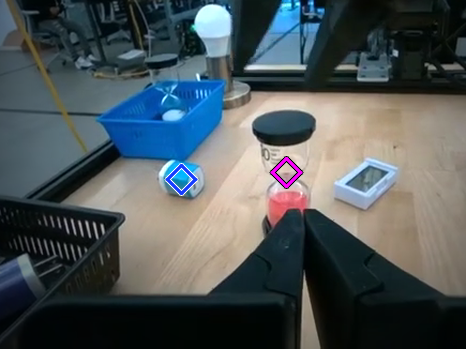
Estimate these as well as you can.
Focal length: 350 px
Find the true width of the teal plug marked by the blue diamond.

Roughly 0.045 m.

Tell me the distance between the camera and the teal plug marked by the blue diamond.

About 0.333 m from the camera.

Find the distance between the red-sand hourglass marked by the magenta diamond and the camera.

It's 0.256 m away.

